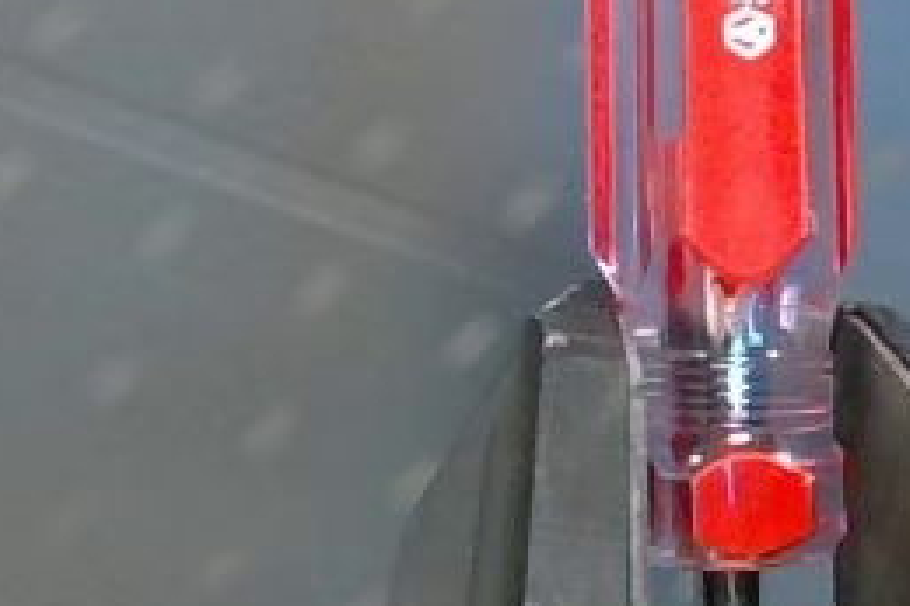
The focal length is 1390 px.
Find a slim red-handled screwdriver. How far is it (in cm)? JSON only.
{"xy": [722, 204], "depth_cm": 11.4}
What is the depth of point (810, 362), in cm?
11.6
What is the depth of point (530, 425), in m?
0.099
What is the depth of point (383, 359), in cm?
21.8
